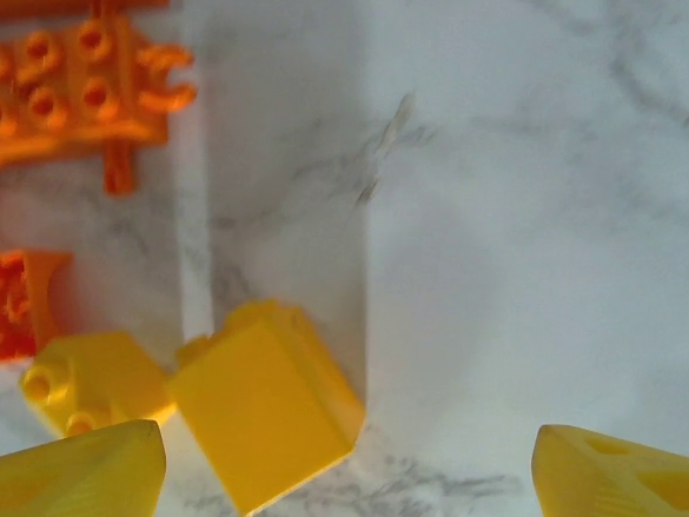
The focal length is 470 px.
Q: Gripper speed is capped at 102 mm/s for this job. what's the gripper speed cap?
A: It's capped at 102 mm/s.
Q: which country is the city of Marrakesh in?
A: Marrakesh is in Morocco.
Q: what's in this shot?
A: A slightly blurry wrist-camera view of yellow and orange toy bricks on a white and grey marble-patterned surface, with two yellow gripper fingers at the bottom corners.
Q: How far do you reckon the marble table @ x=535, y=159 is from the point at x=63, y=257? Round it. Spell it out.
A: fifteen centimetres
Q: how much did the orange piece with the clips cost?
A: Can't tell, the photo doesn't show a price.
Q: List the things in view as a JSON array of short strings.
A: ["yellow bricks", "orange studded piece with clips", "small orange-red brick", "orange piece at top edge", "yellow gripper fingers", "marble-patterned surface"]
